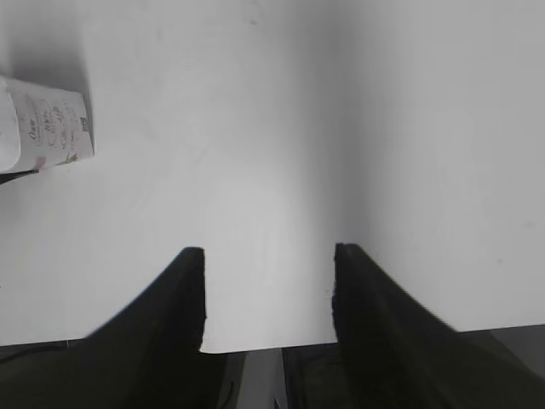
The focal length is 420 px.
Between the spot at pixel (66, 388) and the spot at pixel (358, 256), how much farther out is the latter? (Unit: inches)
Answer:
1.9 inches
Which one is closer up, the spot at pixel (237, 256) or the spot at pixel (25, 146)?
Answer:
the spot at pixel (25, 146)
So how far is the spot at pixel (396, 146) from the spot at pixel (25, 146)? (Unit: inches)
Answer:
10.1 inches
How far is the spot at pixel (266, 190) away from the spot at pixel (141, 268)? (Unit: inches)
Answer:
4.9 inches
